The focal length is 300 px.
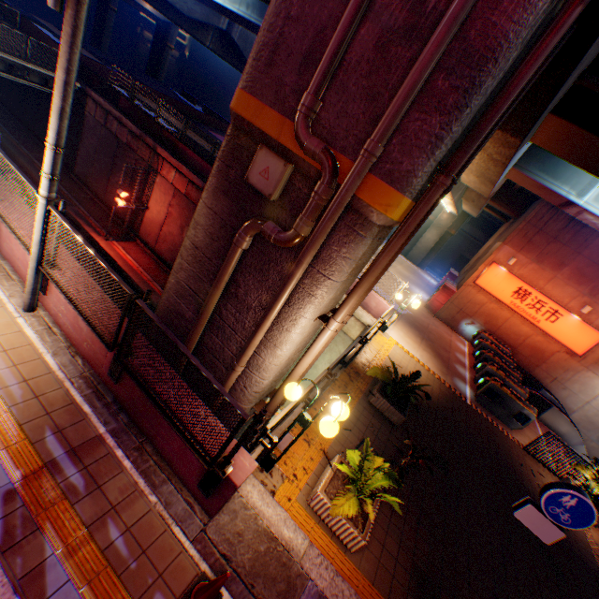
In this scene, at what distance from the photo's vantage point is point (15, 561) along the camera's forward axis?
3254 mm

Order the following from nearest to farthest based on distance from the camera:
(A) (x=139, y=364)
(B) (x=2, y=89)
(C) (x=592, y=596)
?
(A) (x=139, y=364) → (C) (x=592, y=596) → (B) (x=2, y=89)

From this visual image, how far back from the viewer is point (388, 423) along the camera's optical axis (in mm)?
8273

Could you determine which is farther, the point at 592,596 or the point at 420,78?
the point at 592,596

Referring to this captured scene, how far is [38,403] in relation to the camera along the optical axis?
452 cm

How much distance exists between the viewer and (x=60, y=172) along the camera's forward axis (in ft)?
14.6

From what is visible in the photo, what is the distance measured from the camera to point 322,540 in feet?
16.1

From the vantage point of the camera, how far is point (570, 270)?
16.4 meters

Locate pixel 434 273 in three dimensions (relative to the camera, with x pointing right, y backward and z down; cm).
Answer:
(1734, -3841, -330)

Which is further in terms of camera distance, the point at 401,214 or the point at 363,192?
the point at 401,214

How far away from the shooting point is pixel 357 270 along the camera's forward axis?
5.13 meters

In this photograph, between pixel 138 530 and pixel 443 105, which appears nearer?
pixel 443 105

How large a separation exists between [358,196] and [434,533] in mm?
6871

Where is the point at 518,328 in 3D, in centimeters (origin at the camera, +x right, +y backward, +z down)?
(1314, -1794, 171)

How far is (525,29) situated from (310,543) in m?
7.17

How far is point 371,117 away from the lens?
3.78 metres

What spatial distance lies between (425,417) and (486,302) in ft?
40.3

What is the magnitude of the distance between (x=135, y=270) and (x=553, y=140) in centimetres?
1917

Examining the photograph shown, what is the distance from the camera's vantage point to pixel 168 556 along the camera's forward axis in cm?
393

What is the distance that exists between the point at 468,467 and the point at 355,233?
27.1ft

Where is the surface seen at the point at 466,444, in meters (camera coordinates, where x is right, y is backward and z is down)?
(5.31, -9.52, 4.59)

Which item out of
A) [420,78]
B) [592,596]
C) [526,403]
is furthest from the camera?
[526,403]

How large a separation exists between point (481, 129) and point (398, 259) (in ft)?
90.4
